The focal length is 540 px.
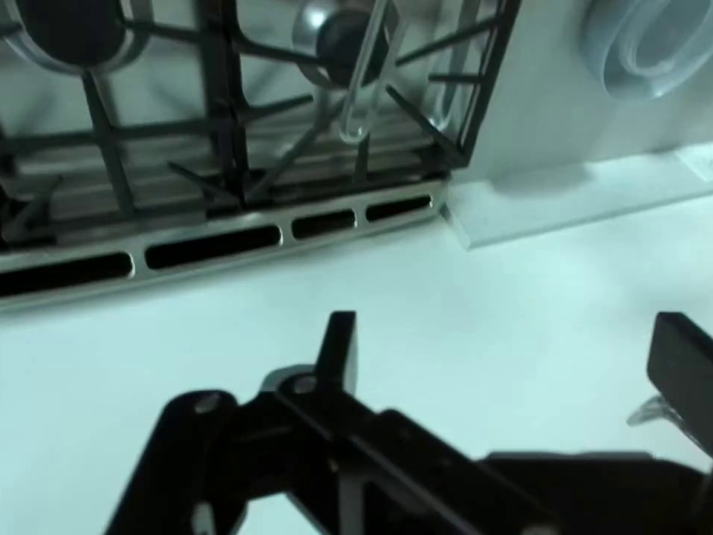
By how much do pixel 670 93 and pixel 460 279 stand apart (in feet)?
1.338

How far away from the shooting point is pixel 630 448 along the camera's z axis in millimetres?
538

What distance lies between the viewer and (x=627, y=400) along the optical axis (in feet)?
1.870

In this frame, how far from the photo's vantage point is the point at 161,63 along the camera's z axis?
19.97 inches

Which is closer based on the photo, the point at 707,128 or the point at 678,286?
the point at 678,286

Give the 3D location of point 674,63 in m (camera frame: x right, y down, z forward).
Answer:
(0.347, -0.223, 0.571)

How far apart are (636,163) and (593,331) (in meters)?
0.333

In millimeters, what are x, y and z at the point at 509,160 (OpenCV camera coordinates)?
(209, -146, 727)

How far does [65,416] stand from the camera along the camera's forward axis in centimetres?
51.5

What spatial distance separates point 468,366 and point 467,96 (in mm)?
296

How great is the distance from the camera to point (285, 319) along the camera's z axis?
23.53 inches

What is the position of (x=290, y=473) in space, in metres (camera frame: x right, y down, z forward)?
(-0.014, 0.042, 0.113)

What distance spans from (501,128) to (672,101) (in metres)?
0.281

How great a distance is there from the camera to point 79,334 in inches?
22.24

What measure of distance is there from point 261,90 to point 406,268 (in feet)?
0.847

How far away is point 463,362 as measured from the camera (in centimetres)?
58.4

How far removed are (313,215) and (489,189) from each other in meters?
0.262

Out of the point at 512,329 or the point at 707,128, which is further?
the point at 707,128

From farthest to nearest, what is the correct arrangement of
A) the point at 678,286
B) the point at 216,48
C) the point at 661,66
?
the point at 678,286 → the point at 661,66 → the point at 216,48

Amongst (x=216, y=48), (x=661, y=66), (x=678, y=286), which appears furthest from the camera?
(x=678, y=286)

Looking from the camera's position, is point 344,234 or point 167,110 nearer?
point 167,110

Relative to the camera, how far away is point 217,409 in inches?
4.31

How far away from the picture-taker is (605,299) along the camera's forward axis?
65.3 cm
